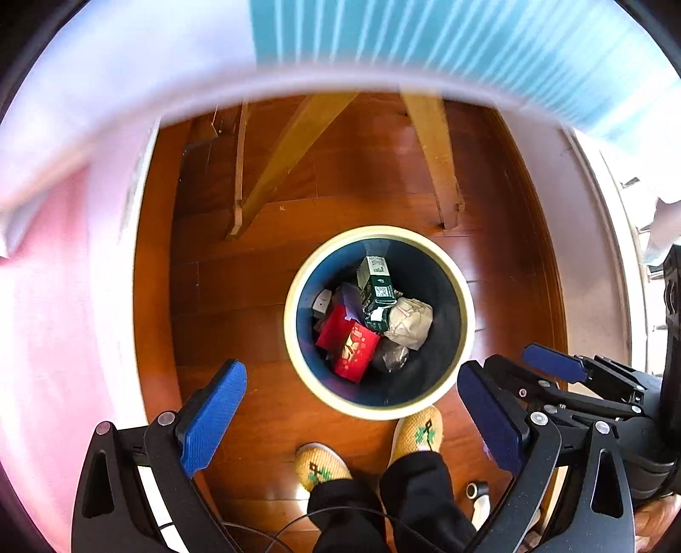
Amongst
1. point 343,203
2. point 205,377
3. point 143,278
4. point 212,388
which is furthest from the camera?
point 343,203

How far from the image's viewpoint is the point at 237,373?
0.098 m

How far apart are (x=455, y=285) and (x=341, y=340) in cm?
19.7

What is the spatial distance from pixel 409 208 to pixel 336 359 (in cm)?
38.6

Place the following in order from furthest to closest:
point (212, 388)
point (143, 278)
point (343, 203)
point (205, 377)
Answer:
1. point (343, 203)
2. point (205, 377)
3. point (143, 278)
4. point (212, 388)

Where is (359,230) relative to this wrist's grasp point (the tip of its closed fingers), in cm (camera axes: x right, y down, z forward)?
(0.9, -10.7, 17.2)

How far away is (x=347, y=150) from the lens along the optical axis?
23.09 inches

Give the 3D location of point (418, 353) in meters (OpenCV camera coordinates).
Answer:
(0.114, 0.105, 0.432)

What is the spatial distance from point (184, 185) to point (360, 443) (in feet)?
2.448

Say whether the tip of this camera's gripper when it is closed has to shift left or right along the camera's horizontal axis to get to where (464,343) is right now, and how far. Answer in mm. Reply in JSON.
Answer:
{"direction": "right", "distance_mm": 148}

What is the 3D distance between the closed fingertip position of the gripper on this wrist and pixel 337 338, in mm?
297

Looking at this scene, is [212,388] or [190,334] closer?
[212,388]

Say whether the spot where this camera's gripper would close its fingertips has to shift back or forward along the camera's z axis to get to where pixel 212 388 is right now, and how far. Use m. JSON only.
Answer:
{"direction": "back", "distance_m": 0.048}

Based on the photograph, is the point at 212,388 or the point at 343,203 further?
the point at 343,203

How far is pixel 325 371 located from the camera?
37.9cm

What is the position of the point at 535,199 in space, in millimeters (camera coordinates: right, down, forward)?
(522, -265, 579)

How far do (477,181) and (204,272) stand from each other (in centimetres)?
73.6

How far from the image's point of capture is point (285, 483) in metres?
0.475

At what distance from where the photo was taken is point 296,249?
1.768ft

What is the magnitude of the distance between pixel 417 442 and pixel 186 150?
0.909m

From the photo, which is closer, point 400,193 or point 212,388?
point 212,388

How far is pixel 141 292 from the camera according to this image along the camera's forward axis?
0.262 meters

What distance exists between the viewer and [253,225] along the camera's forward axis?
1.745 feet

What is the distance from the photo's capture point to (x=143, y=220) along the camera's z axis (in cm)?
26.5

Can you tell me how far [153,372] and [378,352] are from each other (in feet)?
1.172

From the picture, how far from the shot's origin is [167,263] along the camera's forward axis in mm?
343

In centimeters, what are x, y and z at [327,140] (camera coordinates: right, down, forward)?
(-6.4, -38.5, 58.4)
